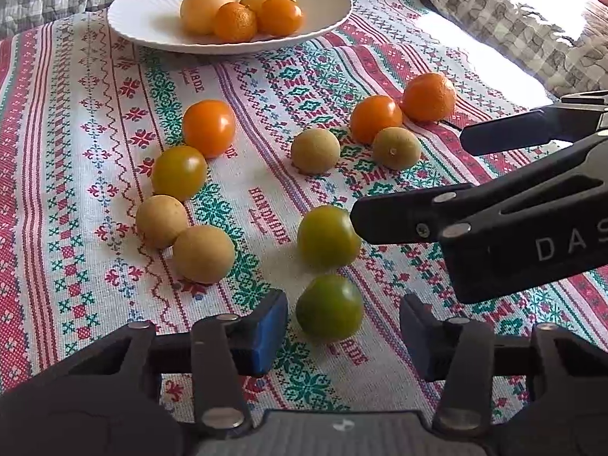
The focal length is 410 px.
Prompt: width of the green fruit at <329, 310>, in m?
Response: Approximately 0.027 m.

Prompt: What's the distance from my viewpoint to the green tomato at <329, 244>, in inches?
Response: Approximately 7.0 in.

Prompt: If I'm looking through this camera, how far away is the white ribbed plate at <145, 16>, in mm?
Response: Approximately 295 mm.

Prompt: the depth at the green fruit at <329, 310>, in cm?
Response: Approximately 15.4 cm.

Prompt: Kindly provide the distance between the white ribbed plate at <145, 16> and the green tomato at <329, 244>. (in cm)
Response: Approximately 27.4 cm.

